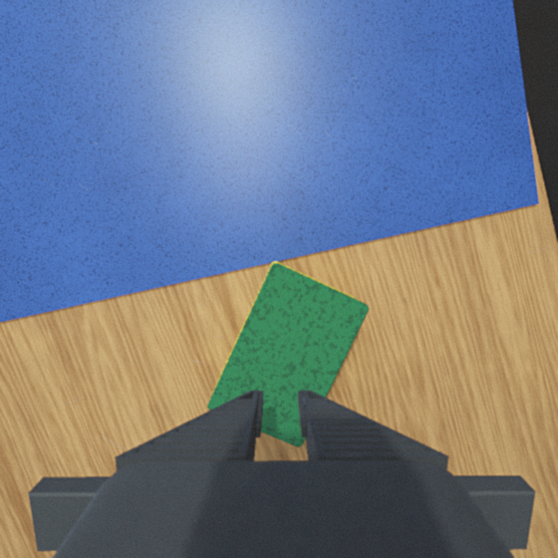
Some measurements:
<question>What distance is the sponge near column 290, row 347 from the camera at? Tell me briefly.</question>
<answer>Around 0.182 meters.</answer>
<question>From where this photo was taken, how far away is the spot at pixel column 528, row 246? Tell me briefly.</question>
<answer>Looks like 0.217 meters.</answer>
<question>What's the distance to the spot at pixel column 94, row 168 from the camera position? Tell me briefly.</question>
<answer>Maybe 0.202 meters.</answer>
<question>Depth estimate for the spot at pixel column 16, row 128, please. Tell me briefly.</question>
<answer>About 0.198 meters from the camera.</answer>
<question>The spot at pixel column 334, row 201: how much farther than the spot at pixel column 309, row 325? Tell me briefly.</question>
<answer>0.028 meters farther.</answer>
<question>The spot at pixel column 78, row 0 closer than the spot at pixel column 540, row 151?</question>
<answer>yes</answer>
